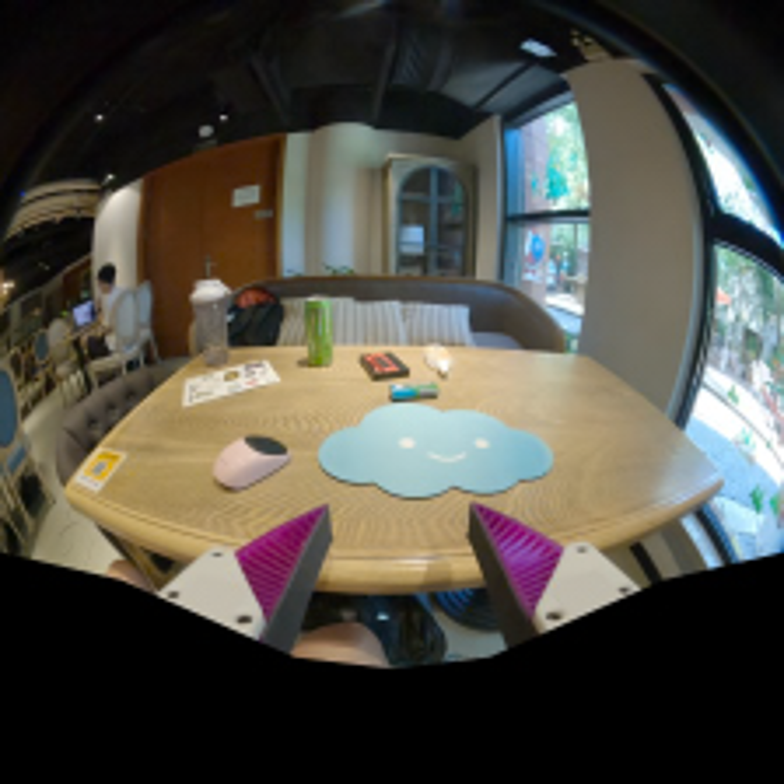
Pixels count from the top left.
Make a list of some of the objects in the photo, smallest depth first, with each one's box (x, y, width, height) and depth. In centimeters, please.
white small object: [532, 542, 108, 92]; 6.8 cm
white small object: [158, 546, 108, 94]; 7.1 cm
pink computer mouse: [214, 438, 76, 52]; 33.4 cm
blue cloud-shaped mat: [318, 402, 235, 95]; 40.6 cm
white small object: [189, 280, 42, 24]; 60.1 cm
clear plastic bottle: [189, 280, 42, 88]; 60.7 cm
green can: [304, 298, 28, 70]; 62.1 cm
black and red box: [360, 354, 50, 28]; 64.2 cm
white small object: [424, 343, 28, 35]; 68.0 cm
black backpack: [228, 301, 56, 45]; 142.6 cm
striped cushion: [336, 301, 74, 45]; 142.8 cm
striped cushion: [276, 298, 78, 48]; 146.2 cm
striped cushion: [402, 301, 74, 45]; 147.2 cm
white chair: [136, 280, 25, 80]; 231.7 cm

